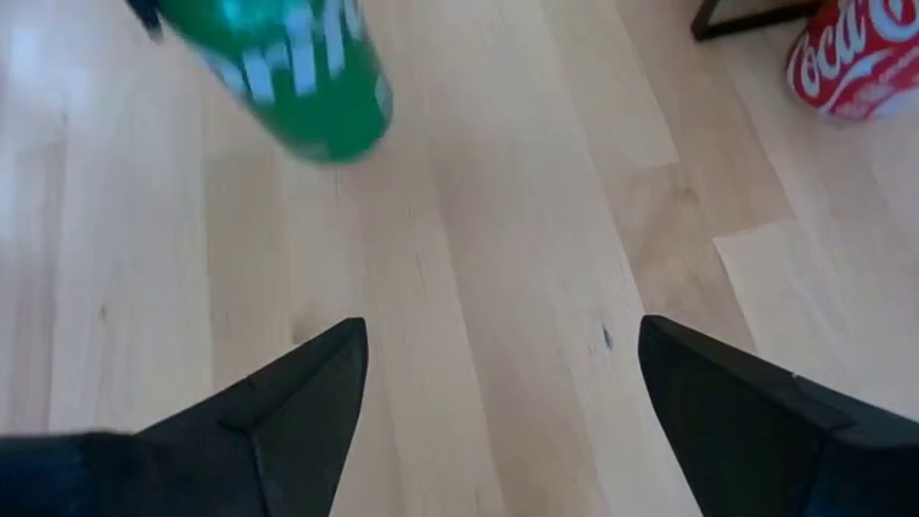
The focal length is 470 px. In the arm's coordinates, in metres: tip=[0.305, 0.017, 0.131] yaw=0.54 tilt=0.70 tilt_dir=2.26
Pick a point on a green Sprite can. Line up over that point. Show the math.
Green Sprite can: at (285, 49)
Where the gripper would land: (513, 380)
Error right in the image ≈ -0.070 m
Error up in the image ≈ 0.100 m
Image right, in the arm's axes = (cos(yaw), sin(yaw)) = (cos(0.54), sin(0.54)) = (0.858, 0.514)
Image up, in the arm's axes = (-sin(yaw), cos(yaw)) = (-0.514, 0.858)
Move = error right × image right + error up × image up = -0.070 × (0.858, 0.514) + 0.100 × (-0.514, 0.858) = (-0.111, 0.050) m
New position = tip + move = (0.305, 0.017) + (-0.111, 0.050) = (0.194, 0.067) m
Distance to move = √((-0.111)² + 0.050²) = 0.122 m
Lined up to begin with (within 0.02 m)? 0.122 ≥ 0.02, so no
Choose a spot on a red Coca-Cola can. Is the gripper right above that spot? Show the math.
Red Coca-Cola can: at (853, 58)
Where the gripper would land: (513, 380)
Error right in the image ≈ 0.175 m
Error up in the image ≈ 0.149 m
Image right, in the arm's axes = (cos(yaw), sin(yaw)) = (cos(0.54), sin(0.54)) = (0.858, 0.514)
Image up, in the arm's axes = (-sin(yaw), cos(yaw)) = (-0.514, 0.858)
Move = error right × image right + error up × image up = 0.175 × (0.858, 0.514) + 0.149 × (-0.514, 0.858) = (0.074, 0.218) m
New position = tip + move = (0.305, 0.017) + (0.074, 0.218) = (0.379, 0.235) m
Distance to move = √(0.074² + 0.218²) = 0.230 m
Lined up (within 0.02 m)? 0.230 ≥ 0.02, so no
